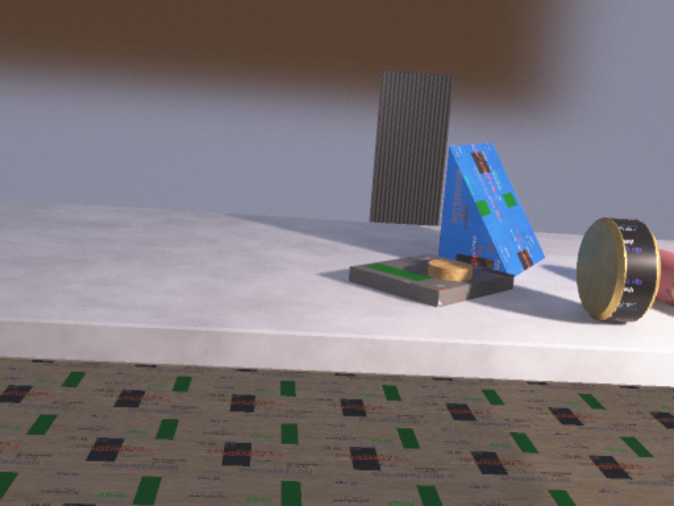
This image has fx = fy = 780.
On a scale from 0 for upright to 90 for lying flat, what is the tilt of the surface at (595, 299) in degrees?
0°

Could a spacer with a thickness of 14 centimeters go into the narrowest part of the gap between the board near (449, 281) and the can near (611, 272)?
no

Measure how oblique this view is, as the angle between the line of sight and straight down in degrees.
78°

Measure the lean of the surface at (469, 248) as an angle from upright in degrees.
0°

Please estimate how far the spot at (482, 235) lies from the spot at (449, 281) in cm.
11 centimeters

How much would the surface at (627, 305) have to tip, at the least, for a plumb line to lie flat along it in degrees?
28°

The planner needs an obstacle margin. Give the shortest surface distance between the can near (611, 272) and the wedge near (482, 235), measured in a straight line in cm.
10 centimeters

